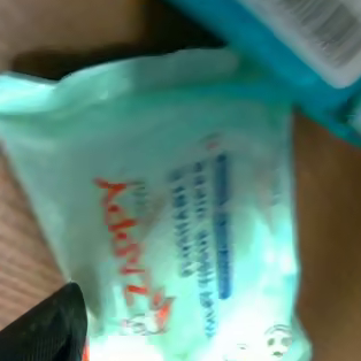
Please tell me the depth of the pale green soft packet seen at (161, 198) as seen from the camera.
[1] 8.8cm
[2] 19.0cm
[1]
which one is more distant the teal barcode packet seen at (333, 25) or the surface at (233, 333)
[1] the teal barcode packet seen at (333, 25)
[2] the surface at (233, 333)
[2]
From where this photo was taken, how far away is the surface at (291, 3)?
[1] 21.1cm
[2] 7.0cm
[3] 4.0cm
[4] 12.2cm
[2]
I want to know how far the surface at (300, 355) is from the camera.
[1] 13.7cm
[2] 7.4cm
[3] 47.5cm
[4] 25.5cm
[1]
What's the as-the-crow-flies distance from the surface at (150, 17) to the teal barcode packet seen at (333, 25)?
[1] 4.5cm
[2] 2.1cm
[1]
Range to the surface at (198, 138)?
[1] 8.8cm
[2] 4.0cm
[1]
